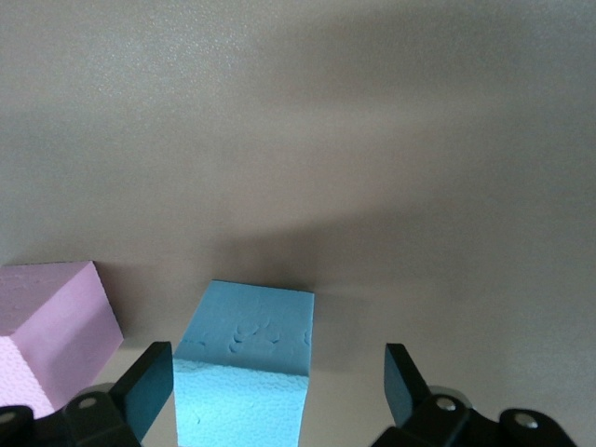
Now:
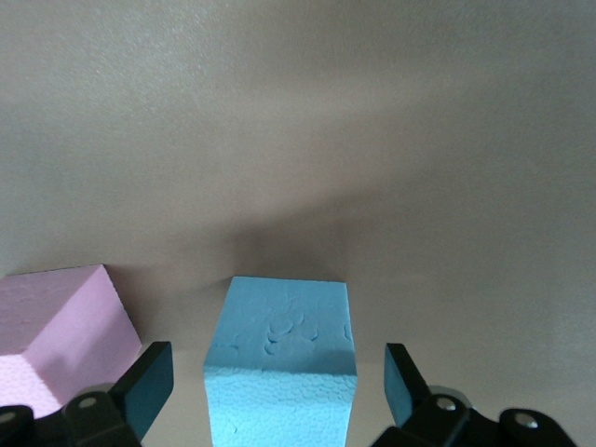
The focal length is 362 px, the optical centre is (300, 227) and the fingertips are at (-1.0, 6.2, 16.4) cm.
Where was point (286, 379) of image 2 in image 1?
[245, 376]
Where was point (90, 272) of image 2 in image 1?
[80, 267]
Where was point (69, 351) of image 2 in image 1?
[54, 338]
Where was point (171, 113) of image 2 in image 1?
[162, 129]
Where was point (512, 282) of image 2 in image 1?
[468, 302]
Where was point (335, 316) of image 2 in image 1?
[299, 322]
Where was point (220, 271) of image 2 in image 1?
[199, 274]
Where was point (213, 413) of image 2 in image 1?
[179, 404]
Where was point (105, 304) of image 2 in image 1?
[92, 297]
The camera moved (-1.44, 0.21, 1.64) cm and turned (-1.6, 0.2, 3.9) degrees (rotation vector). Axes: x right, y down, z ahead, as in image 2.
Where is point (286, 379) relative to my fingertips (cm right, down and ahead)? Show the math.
Match in image 1: (245, 376)
Lens distortion: small
Corrected for the turn = (245, 376) rotated by (1.6, -0.2, -3.9) degrees = (254, 368)
Disparity in x = 254 - 286 = -32 px
Pixels from centre = 254 - 300 = -46 px
Depth = (focal length * move right - pixels from centre * move ahead) / disparity = (362 * (-1.44) - (-46) * 1.64) / (-32) = (-521.28 - (-75.44)) / (-32) = -445.84 / (-32) = 13.9 cm
Right of the camera = (x - centre x) * depth / focal length = (286 - 300) * 13.9 / 362 = -0.5 cm
Down from the camera = (y - centre y) * depth / focal length = (379 - 227) * 13.9 / 362 = 5.8 cm
Offset = (right, down, depth) - fingertips = (-0.5, 5.8, 13.9) - (-1.0, 6.2, 16.4) = (0.5, -0.4, -2.5) cm
Between the fingers? yes
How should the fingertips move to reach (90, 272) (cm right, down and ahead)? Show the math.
Match in image 1: (80, 267)
Lens distortion: small
Corrected for the turn = (80, 267) rotated by (1.6, -0.2, -3.9) degrees = (82, 272)
Disparity in x = 82 - 90 = -8 px, too small to triangulate
Depth ~ 18.4 cm
Right of the camera = (x - centre x) * depth / focal length = (90 - 300) * 18.4 / 362 = -10.7 cm
Down from the camera = (y - centre y) * depth / focal length = (272 - 227) * 18.4 / 362 = 2.3 cm
Offset = (right, down, depth) - fingertips = (-10.7, 2.3, 18.4) - (-1.0, 6.2, 16.4) = (-9.7, -3.9, 2.0) cm
Between the fingers? no
